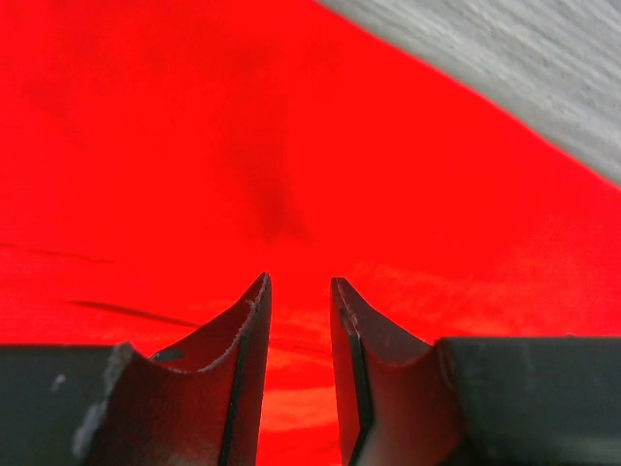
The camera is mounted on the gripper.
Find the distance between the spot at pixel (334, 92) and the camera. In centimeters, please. 13.4 cm
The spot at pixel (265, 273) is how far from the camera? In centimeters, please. 15.1 cm
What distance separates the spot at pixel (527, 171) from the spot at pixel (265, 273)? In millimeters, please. 126 mm
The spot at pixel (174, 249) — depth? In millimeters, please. 150 mm
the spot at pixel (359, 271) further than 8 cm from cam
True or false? true
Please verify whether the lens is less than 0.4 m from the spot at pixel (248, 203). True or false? true
